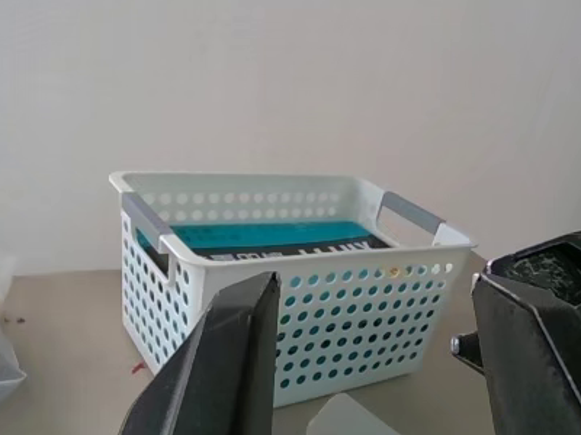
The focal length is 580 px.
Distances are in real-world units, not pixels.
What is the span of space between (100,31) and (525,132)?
1.853ft

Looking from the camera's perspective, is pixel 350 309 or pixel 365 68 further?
pixel 365 68

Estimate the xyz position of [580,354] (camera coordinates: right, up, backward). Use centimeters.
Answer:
(3.6, -1.7, -6.7)

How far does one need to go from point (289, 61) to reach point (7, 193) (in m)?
0.29

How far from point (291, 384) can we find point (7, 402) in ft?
0.63

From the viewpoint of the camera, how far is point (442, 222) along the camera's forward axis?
48.2cm

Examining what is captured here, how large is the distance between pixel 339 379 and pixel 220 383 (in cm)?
38.4

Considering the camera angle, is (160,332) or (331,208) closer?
(160,332)

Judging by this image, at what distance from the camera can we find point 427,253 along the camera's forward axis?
1.370ft

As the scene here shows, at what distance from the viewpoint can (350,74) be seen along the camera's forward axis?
2.068 feet

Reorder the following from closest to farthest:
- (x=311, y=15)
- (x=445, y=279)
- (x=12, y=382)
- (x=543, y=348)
(x=543, y=348) → (x=12, y=382) → (x=445, y=279) → (x=311, y=15)

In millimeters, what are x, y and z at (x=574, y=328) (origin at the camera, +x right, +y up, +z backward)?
(38, -15, -73)

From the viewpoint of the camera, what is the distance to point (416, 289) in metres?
0.43

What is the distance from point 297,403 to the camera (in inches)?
16.70

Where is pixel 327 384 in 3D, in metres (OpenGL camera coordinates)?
(0.029, -0.130, -0.430)

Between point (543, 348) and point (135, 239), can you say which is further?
point (135, 239)

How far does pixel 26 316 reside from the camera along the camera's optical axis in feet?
1.56

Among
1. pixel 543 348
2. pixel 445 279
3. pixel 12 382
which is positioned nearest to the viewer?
pixel 543 348

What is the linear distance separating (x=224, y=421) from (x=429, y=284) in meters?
0.40

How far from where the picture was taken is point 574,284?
0.10 metres

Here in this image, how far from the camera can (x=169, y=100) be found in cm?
56.0

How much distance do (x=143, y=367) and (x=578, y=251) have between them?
39.0 cm

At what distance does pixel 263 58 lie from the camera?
583mm
